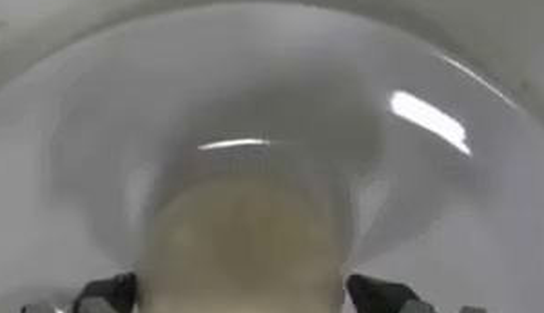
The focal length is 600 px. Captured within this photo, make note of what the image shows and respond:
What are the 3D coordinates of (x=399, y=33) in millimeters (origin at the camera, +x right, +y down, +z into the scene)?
(48, -47, 233)

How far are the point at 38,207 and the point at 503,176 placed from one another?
18.3 centimetres

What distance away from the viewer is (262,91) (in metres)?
0.233

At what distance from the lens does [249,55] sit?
22.8cm

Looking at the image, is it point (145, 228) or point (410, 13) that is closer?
point (145, 228)

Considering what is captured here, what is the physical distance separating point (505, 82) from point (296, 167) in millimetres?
103

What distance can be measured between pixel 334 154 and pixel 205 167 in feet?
0.171

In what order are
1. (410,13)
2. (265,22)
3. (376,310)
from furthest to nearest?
(410,13), (265,22), (376,310)

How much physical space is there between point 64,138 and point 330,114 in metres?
0.104

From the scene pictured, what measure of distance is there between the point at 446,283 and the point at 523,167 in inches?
2.21

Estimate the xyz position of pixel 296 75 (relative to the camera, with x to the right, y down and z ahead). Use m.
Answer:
(0.009, -0.032, 0.233)

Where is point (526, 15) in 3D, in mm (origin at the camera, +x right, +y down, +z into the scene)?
(112, -63, 272)

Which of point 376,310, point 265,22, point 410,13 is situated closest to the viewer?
point 376,310

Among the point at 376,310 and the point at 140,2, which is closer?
the point at 376,310

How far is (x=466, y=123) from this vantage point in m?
0.242

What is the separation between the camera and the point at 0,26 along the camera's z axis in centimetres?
23.0

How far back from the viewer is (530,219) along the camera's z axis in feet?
0.820

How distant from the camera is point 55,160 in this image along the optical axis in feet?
0.718

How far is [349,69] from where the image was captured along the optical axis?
0.235 meters

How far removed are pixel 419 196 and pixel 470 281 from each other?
0.042 m

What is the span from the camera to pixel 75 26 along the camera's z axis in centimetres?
23.5

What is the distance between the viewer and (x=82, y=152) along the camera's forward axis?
8.72 inches
